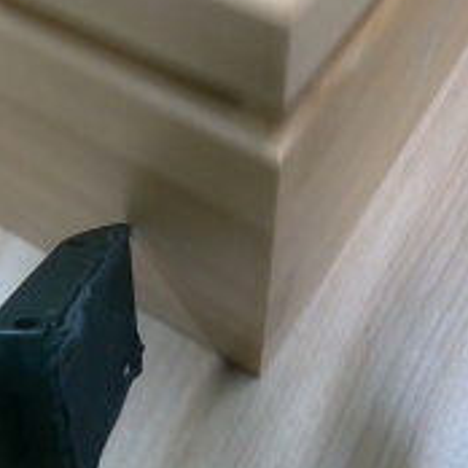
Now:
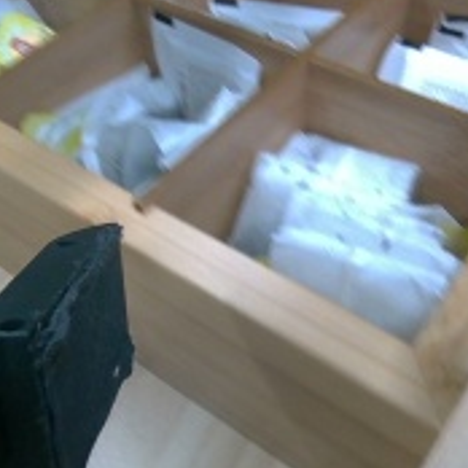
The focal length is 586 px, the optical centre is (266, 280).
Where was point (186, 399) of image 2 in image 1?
[9, 234]
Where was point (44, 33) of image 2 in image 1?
out of view
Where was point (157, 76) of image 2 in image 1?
out of view
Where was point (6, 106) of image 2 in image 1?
out of view
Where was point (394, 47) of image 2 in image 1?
out of view
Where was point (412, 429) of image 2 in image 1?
[242, 175]
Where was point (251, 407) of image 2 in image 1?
[69, 220]
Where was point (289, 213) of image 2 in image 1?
out of view
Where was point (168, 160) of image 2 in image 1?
out of view
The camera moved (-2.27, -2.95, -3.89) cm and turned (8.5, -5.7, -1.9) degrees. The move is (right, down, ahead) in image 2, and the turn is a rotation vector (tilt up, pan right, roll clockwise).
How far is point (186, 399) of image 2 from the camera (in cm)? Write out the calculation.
Match in image 1: (9, 234)
Lens distortion: small
With the camera's turn undone = (9, 234) rotated by (-8.5, 5.7, 1.9) degrees = (76, 314)
Shift in x = 76 - 186 = -110 px
Pixels from centre = 76 - 266 = -190 px
Depth = (focal length * move right - pixels from centre * move ahead) / shift = (586 * (-2.27) - (-190) * (-3.89)) / (-110) = (-1330.22 - 739.1) / (-110) = -2069.32 / (-110) = 18.8 cm
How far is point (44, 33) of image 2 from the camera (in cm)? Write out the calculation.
Match in image 1: out of view, so can't triangulate
Depth ~ 21.5 cm
